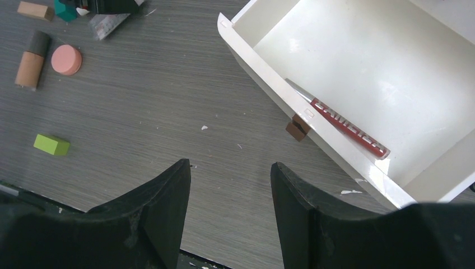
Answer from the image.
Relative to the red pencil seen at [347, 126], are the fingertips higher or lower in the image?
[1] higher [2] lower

2

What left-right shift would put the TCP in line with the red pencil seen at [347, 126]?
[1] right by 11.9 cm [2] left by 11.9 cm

1

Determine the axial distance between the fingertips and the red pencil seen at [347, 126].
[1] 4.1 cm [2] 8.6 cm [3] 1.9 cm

2

